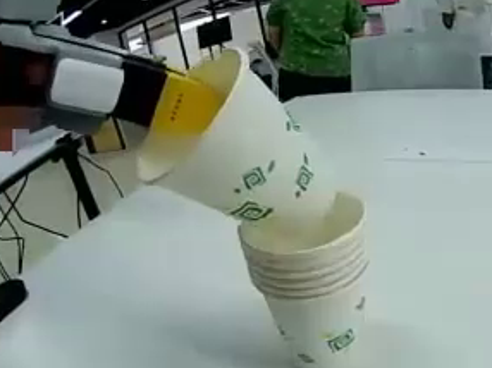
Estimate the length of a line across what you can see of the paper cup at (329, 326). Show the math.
Physical size ≈ 5.4 cm
Opposite edges: (283, 339), (363, 317)
Size in the image = √((363 - 283)² + (339 - 317)²) = 83 px
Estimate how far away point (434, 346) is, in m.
0.230
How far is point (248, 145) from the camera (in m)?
0.148
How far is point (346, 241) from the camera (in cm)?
18.5
